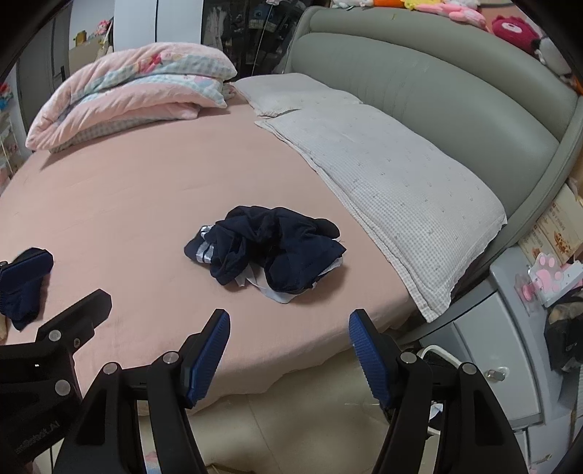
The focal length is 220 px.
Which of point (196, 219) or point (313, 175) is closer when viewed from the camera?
point (196, 219)

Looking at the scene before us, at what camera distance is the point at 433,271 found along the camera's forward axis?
325 millimetres

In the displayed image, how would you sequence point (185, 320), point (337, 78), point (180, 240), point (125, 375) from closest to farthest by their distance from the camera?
point (125, 375), point (185, 320), point (180, 240), point (337, 78)

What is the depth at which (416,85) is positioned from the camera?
50.4cm

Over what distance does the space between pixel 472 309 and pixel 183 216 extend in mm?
737

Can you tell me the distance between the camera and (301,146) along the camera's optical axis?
0.569 meters

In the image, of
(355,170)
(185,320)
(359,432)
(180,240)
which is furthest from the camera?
(359,432)

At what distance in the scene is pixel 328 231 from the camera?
0.316m

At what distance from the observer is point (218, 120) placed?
70.8cm

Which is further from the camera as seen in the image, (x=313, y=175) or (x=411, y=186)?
(x=313, y=175)

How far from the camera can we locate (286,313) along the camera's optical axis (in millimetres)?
316

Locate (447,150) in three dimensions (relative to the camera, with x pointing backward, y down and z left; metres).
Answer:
(-0.529, -0.323, -0.493)

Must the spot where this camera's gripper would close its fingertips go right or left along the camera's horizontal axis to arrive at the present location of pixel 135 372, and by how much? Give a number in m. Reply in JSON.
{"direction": "left", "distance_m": 0.067}

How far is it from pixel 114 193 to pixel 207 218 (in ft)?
0.991

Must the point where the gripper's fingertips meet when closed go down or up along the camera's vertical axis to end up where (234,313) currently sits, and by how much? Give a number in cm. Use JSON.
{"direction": "down", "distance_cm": 4.9}

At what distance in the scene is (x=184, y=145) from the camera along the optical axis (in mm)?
582

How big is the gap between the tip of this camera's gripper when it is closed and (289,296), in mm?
192

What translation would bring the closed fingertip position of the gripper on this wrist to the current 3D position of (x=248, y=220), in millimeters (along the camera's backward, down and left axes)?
(-166, -80, 58)

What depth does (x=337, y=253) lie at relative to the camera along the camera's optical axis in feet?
0.967

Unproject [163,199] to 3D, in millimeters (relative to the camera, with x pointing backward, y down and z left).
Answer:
(-430, -117, 281)

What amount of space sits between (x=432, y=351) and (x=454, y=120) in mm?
697

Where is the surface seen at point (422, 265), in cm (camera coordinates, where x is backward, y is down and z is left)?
(-33.6, 2.1, -22.4)

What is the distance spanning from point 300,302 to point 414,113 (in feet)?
2.369

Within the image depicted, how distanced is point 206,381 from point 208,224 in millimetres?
359

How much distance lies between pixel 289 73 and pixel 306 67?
15.3 centimetres

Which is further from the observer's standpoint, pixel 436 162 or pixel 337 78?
pixel 337 78

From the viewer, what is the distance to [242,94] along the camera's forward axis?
2.896 feet
